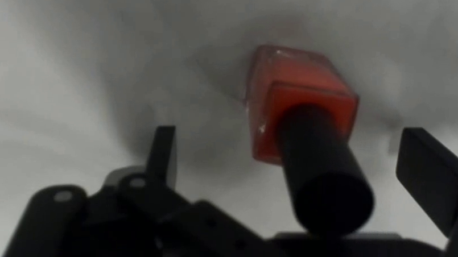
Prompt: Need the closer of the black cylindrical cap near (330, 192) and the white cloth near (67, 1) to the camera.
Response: black cylindrical cap

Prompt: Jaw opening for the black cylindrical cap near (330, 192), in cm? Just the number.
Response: 1.8

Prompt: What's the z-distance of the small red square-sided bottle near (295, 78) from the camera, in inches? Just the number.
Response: 4.9

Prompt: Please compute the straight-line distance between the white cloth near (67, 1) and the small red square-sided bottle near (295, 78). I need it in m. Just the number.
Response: 0.088

